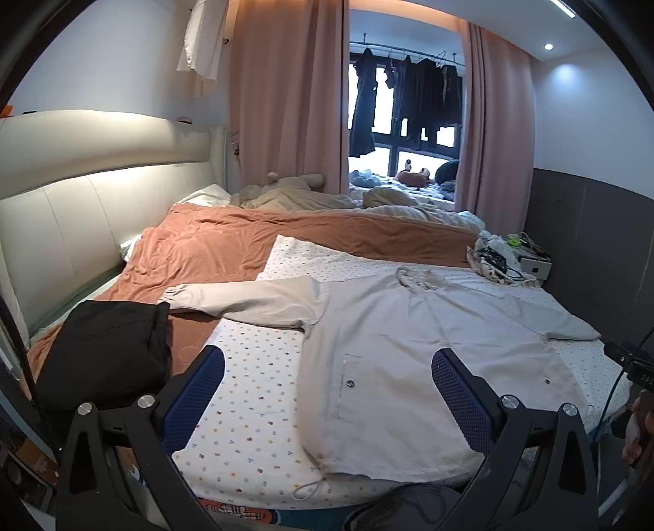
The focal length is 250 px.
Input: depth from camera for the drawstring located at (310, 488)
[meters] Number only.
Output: 0.225
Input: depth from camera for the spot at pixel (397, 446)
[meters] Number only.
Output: 0.281
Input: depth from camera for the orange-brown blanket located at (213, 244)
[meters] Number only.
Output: 0.796
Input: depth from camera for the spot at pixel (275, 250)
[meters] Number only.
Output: 0.880
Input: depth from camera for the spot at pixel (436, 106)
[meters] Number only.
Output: 1.631
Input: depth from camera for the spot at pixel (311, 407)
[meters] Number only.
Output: 0.335
